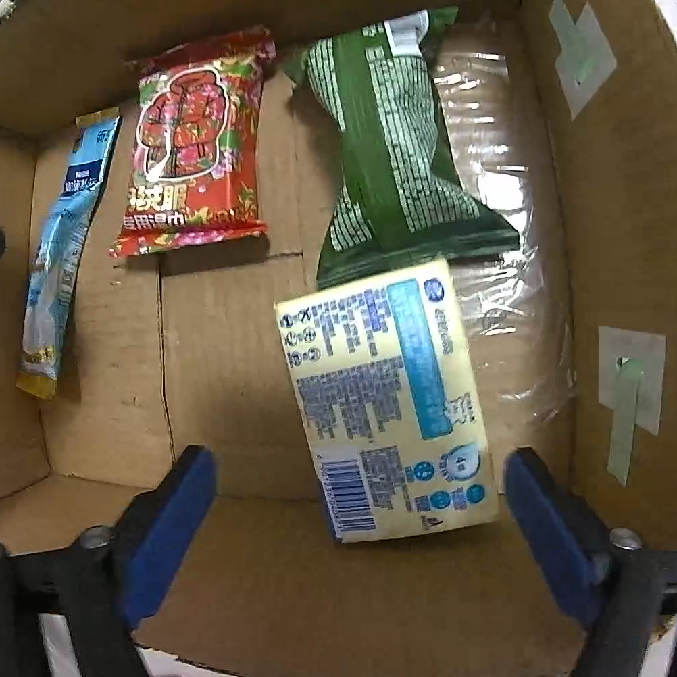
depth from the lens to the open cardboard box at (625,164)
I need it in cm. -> I'd say 10.3 cm.
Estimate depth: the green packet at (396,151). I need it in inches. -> 5.1 in or so.
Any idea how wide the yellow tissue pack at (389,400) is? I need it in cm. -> My estimate is 6.1 cm.
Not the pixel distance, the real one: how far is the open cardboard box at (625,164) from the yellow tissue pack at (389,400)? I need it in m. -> My estimate is 0.109 m.
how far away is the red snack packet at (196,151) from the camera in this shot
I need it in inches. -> Maybe 6.5 in.
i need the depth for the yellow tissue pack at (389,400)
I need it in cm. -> Maybe 13.2 cm.
